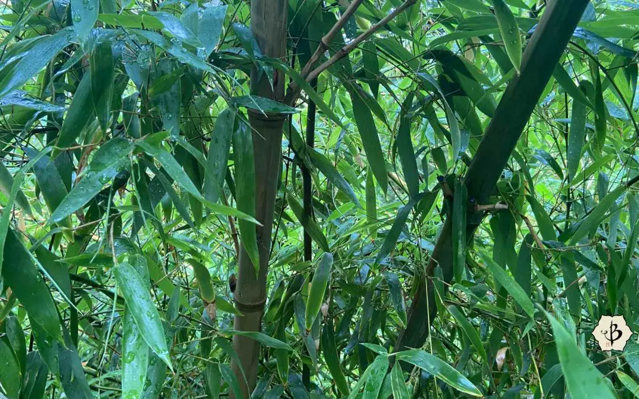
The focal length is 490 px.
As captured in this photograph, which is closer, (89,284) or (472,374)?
(89,284)

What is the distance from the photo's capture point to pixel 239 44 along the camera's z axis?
1.53 feet

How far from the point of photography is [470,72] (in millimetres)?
507

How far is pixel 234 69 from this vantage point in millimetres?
466

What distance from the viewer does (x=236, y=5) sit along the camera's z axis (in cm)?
51

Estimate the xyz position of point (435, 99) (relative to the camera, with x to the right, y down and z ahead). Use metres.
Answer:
(0.13, -0.11, 0.53)

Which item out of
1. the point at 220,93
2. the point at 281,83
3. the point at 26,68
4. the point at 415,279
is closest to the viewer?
the point at 26,68

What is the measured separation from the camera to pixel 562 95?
2.39ft

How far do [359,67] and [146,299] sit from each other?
15.3 inches

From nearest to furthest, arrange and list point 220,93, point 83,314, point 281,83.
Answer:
point 220,93, point 281,83, point 83,314

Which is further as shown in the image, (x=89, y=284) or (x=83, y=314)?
(x=83, y=314)

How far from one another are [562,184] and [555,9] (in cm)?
33

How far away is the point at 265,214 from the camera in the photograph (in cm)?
49

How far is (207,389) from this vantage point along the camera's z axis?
1.63ft

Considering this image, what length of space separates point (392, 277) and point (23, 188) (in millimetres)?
484

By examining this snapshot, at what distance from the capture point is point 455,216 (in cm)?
46

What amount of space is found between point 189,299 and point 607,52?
0.64 meters

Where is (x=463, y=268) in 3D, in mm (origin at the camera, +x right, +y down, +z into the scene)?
(136, 65, 465)

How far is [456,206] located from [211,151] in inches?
9.0

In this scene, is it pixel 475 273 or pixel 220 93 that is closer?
pixel 220 93

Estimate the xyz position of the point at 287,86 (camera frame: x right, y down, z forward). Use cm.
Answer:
(-3, -11, 47)

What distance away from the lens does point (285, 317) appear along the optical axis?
0.61 meters

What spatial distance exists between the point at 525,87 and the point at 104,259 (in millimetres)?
356
